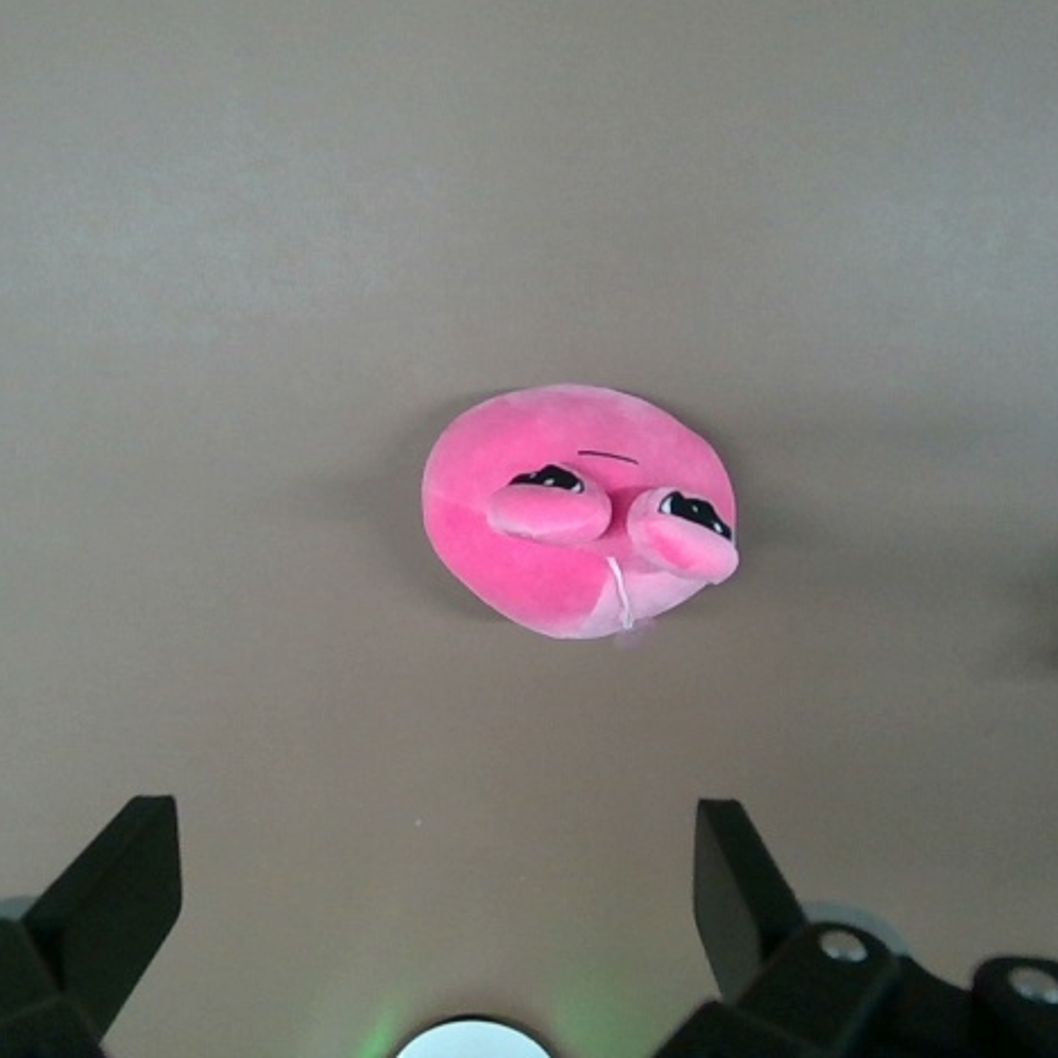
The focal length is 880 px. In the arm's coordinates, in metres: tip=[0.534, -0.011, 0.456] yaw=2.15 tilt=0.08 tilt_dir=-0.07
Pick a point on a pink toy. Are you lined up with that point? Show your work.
Pink toy: pixel (574, 504)
Going straight down, the gripper lands at: (503, 548)
Gap right in the picture ≈ 0.037 m
Gap up in the picture ≈ 0.031 m
Picture right, in the arm's axes = (cos(yaw), sin(yaw)) = (cos(2.15), sin(2.15)) = (-0.547, 0.837)
Picture up, in the arm's axes = (-sin(yaw), cos(yaw)) = (-0.837, -0.547)
Move = gap right × picture right + gap up × picture up = 0.037 × (-0.547, 0.837) + 0.031 × (-0.837, -0.547) = (-0.046, 0.014) m
Target = tip + move = (0.534, -0.011) + (-0.046, 0.014) = (0.488, 0.003) m
Distance to move = √((-0.046)² + 0.014²) = 0.048 m
Lined up (within 0.02 m)? 0.048 ≥ 0.02, so no
